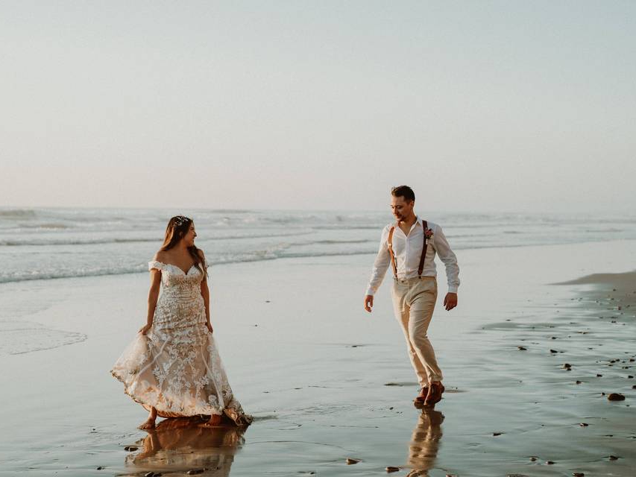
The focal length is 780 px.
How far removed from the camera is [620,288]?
15.6 metres

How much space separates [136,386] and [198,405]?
0.49m

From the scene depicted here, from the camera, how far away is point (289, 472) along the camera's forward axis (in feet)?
15.4

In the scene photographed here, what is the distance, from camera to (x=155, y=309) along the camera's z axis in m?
6.02

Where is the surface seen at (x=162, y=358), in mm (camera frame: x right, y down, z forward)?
(-1186, 921, 5970)

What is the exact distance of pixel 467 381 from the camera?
724 cm

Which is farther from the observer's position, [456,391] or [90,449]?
[456,391]

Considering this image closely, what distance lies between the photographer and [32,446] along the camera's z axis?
17.3 feet

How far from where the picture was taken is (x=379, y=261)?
682cm

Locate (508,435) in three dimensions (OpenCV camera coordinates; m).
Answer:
(1.30, 1.34, 5.35)

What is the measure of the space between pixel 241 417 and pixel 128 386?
0.89 meters

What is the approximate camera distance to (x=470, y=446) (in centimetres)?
515

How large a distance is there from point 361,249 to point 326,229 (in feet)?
65.1

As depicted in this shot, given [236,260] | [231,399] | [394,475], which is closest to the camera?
[394,475]

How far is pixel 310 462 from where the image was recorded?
4.87 meters

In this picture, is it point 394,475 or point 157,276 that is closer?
point 394,475

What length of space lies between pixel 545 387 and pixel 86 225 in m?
41.8

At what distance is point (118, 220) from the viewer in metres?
52.4

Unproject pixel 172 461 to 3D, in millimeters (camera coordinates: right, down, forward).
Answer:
(-928, 1425, 4983)

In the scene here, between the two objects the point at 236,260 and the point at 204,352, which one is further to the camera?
the point at 236,260

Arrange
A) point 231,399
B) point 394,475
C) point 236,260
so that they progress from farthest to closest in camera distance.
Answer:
1. point 236,260
2. point 231,399
3. point 394,475

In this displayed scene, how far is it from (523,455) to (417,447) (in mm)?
671

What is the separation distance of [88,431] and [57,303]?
8.15 m
